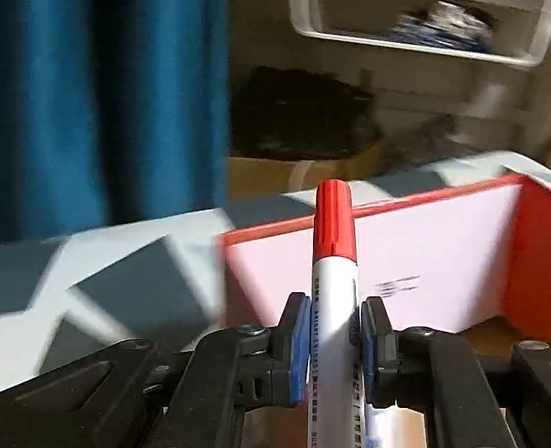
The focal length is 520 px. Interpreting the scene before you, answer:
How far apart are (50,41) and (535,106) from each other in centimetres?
118.2

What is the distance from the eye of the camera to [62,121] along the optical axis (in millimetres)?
468

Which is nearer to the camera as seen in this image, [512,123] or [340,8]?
[340,8]

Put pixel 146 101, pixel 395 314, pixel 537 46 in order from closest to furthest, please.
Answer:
pixel 395 314, pixel 146 101, pixel 537 46

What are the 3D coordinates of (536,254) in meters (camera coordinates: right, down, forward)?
(0.190, 0.025, 0.351)

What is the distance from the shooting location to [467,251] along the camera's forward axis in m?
0.356

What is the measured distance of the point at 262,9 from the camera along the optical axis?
1177 millimetres

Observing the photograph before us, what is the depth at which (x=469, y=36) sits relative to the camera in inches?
27.94

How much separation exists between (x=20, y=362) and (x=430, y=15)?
0.700 metres

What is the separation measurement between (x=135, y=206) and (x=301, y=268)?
0.329 metres

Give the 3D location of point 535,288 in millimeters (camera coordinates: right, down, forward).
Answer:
(192, 52, 356)

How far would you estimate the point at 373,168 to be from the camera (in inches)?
43.55

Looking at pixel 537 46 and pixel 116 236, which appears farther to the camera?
pixel 537 46

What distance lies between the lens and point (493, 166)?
0.685m

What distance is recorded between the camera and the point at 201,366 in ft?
0.300

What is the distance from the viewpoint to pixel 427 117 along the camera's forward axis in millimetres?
1284

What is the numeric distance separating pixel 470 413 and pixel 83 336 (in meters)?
0.371

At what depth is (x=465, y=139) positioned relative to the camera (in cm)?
130.6

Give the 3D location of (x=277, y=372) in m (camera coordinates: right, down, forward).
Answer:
(0.000, 0.030, 0.102)

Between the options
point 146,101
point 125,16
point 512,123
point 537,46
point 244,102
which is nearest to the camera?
point 125,16

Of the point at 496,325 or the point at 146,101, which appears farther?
the point at 146,101

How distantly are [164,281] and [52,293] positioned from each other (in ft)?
0.334

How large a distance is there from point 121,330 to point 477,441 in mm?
370
